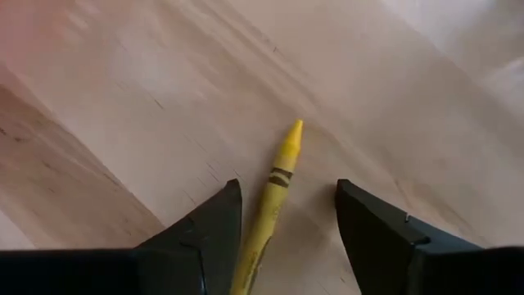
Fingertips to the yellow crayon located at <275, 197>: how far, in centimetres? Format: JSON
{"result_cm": 1.0}
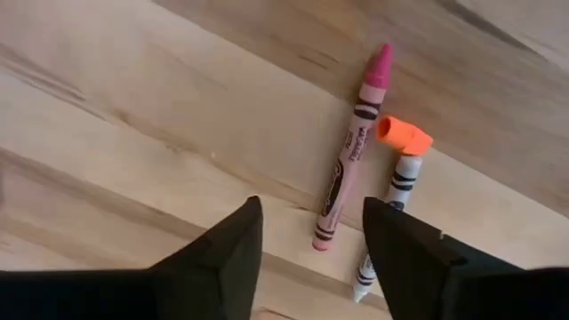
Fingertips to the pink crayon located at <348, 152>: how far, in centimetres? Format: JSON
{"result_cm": 2.5}
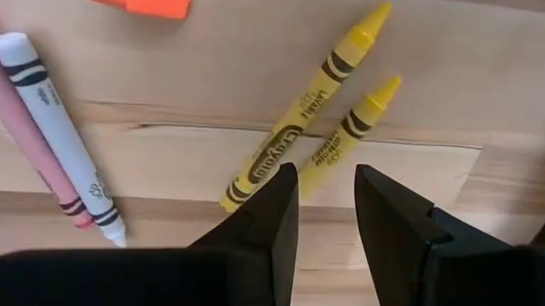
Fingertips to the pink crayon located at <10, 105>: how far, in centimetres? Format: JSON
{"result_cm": 10.0}
